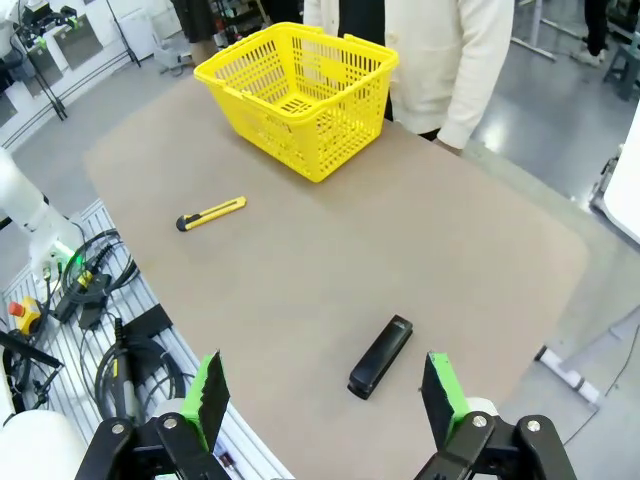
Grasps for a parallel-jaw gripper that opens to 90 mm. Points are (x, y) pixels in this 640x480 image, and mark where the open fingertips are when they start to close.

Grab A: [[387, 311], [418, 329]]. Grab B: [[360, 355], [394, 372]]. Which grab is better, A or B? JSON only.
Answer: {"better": "B", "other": "off_balance"}

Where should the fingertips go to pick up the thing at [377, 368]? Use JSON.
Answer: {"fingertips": [[364, 347], [397, 369]]}

